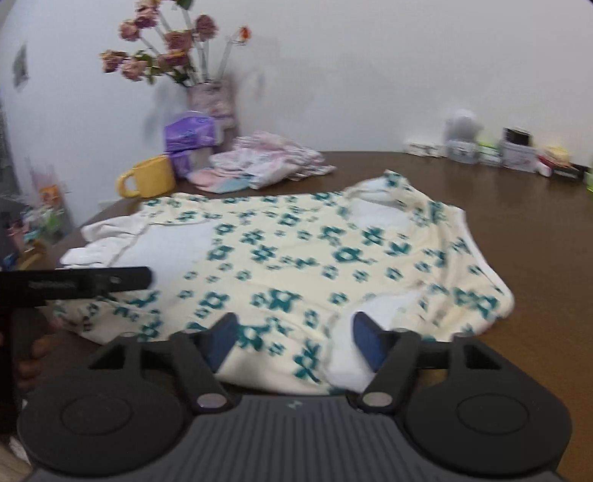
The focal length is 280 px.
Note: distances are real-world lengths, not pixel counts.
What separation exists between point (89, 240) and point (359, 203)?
0.450 m

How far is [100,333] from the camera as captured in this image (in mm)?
216

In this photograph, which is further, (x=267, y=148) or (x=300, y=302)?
(x=267, y=148)

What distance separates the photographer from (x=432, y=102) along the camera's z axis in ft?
1.996

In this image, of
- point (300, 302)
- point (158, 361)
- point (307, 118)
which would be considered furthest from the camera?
point (307, 118)

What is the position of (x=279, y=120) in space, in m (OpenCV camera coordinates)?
(-0.048, -0.348, 0.767)

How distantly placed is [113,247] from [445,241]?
1.459 feet

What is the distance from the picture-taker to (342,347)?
189 millimetres

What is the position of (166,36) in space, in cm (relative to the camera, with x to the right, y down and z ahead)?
(-31.7, -50.6, 50.9)

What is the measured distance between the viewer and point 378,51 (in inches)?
23.12

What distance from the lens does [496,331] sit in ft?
0.591

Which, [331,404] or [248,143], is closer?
[331,404]

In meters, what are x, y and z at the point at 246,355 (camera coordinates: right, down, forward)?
(-0.037, 0.084, 0.194)

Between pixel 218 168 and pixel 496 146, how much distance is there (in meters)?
0.691

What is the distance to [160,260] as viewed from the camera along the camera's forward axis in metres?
0.330

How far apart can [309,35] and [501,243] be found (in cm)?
67.8

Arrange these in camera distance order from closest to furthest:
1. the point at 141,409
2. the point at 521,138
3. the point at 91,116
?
the point at 141,409 < the point at 521,138 < the point at 91,116

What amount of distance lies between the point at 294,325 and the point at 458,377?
164 millimetres

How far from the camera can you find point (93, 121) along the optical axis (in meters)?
0.986

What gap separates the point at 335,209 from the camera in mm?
374

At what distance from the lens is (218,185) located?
545mm

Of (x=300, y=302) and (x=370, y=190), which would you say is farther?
(x=370, y=190)

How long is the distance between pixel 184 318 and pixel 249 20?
31.93 inches
